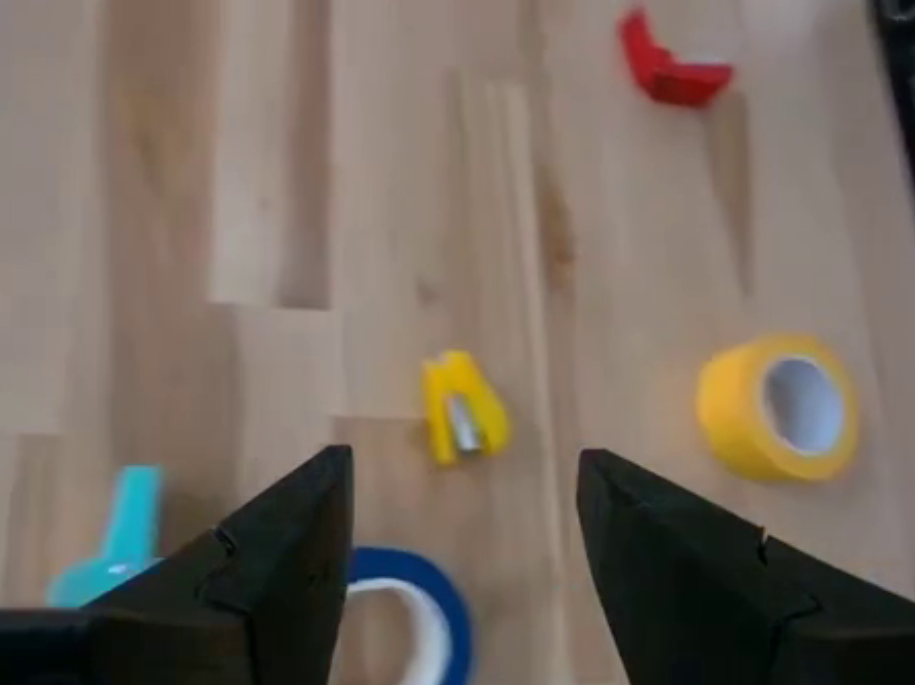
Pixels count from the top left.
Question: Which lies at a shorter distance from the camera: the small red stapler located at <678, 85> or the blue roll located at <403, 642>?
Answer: blue roll

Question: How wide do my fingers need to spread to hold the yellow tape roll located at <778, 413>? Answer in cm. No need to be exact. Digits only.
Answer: 6

